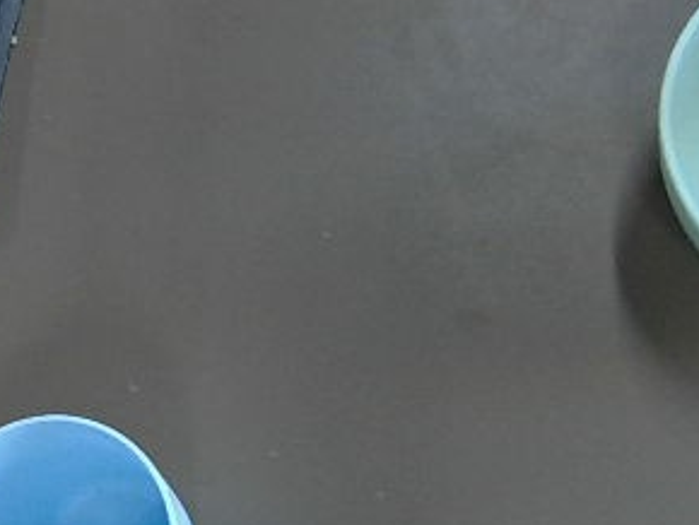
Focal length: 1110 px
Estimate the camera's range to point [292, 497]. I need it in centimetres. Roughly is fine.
39 centimetres
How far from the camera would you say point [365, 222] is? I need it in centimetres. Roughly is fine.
42 centimetres
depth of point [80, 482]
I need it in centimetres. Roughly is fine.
38 centimetres
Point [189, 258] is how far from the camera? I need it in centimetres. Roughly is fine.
42 centimetres
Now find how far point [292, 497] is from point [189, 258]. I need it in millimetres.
98 millimetres
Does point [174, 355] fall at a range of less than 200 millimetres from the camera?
no
